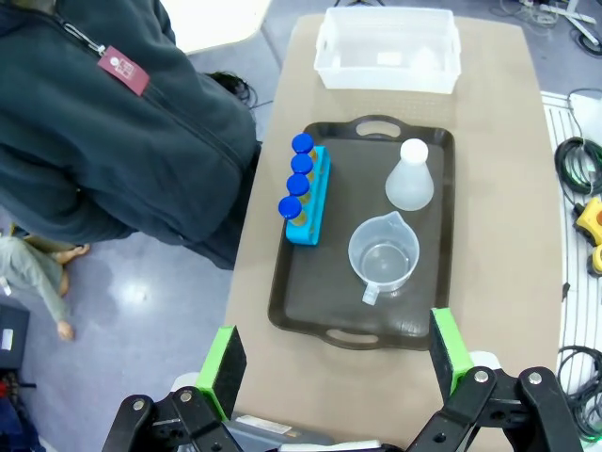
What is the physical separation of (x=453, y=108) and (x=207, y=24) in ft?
2.554

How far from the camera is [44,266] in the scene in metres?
1.674

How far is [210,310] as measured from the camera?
1.591 meters

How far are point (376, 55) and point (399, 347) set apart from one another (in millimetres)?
614

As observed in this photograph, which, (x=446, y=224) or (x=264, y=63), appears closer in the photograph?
(x=446, y=224)

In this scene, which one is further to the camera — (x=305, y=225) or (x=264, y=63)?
(x=264, y=63)

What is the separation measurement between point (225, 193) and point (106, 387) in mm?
1676

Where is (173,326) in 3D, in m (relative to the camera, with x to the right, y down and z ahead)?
(-0.656, 0.482, 1.608)

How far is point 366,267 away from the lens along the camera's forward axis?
55.9 centimetres

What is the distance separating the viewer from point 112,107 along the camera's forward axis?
40.8 cm

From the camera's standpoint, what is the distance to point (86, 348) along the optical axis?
170.3cm

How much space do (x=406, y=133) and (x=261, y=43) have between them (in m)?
1.883

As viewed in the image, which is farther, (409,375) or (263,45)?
(263,45)

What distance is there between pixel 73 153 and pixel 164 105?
168 millimetres

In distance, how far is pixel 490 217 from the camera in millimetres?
536

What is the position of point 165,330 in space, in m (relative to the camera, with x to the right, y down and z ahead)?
(-0.709, 0.508, 1.615)

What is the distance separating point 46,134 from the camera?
0.344 m

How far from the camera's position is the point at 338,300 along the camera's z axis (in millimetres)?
558

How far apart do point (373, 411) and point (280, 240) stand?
0.338m

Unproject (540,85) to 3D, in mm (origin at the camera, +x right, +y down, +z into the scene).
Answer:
(1312, -806, 1437)

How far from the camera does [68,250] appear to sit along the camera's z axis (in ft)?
6.014

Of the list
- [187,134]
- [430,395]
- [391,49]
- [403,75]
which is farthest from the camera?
[391,49]

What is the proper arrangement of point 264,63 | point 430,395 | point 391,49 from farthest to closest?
point 264,63 → point 391,49 → point 430,395
